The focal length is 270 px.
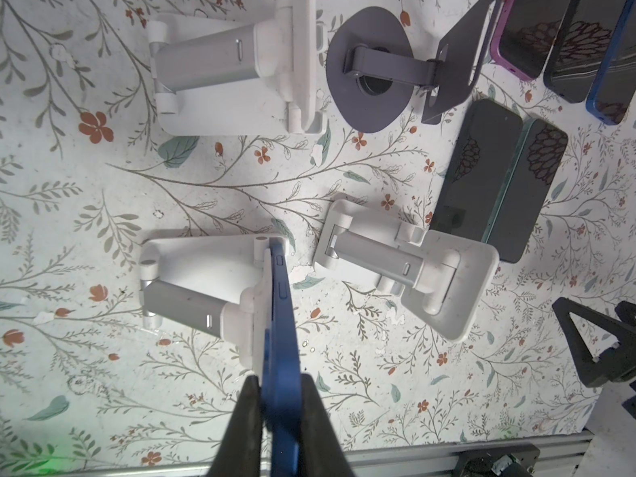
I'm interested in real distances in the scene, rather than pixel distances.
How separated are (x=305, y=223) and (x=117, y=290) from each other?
15.1cm

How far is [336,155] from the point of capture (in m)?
0.232

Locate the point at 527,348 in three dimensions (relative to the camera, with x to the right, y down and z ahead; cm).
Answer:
(30.3, 15.2, 45.0)

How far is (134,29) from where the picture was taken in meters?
0.150

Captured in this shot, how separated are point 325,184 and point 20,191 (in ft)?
0.680

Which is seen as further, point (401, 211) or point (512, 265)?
point (512, 265)

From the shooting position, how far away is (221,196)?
196 millimetres

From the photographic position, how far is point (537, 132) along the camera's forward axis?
0.324 meters

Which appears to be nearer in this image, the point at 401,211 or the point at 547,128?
the point at 401,211

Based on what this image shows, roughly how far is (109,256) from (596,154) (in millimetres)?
561

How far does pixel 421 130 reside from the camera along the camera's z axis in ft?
0.876

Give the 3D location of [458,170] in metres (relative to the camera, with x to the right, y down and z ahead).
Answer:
(0.134, -0.063, 0.288)

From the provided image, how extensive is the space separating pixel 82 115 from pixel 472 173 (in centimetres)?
33.3

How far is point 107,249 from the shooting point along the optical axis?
16.8 centimetres

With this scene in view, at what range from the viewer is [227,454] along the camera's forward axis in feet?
0.193

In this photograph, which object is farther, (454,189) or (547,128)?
(547,128)

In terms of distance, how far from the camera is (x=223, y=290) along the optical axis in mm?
201

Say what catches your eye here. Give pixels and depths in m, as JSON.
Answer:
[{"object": "phone", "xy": [282, 330], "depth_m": 0.089}]
